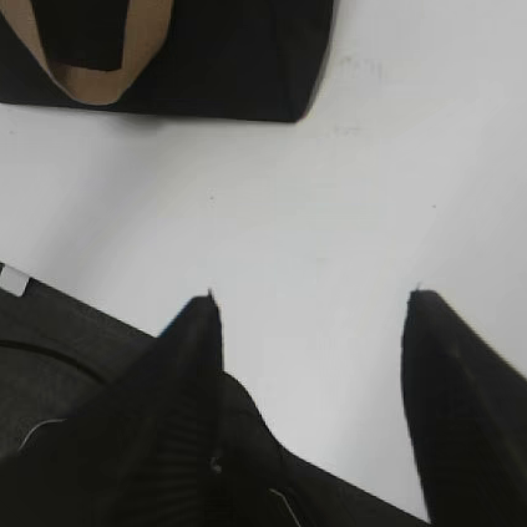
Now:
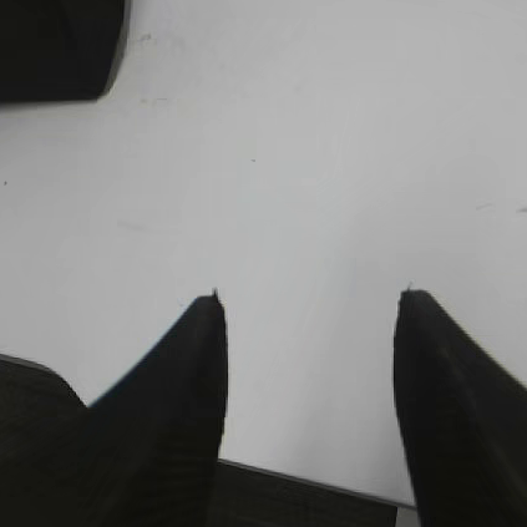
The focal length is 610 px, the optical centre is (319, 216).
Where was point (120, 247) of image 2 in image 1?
[306, 278]
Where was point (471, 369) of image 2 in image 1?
on the gripper
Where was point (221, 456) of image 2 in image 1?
[380, 498]
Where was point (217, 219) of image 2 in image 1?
[396, 265]
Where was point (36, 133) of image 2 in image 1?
[241, 152]
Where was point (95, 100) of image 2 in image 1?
[294, 123]
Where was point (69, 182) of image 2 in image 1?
[266, 206]
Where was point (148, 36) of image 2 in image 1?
[348, 59]
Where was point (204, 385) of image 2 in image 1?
on the gripper
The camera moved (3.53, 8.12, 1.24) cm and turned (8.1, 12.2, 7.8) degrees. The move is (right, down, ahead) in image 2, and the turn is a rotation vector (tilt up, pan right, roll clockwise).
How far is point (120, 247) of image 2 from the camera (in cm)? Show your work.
In image 1: (306, 278)
Lens distortion: small
Without the rotation = (306, 278) rotated by (-8.1, -12.2, -7.8) degrees = (187, 380)
Parallax in y = 380 - 247 = 133 px
Pixels from centre = 380 - 216 = 164 px
Depth = (focal length · move down - pixels from centre · move ahead) / parallax = (610 · 8.12 - 164 · 1.24) / 133 = (4953.2 - 203.36) / 133 = 4749.84 / 133 = 35.7 cm
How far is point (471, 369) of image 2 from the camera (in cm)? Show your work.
In image 1: it moves with the camera, so can't triangulate
Depth by eye ≈ 8.9 cm
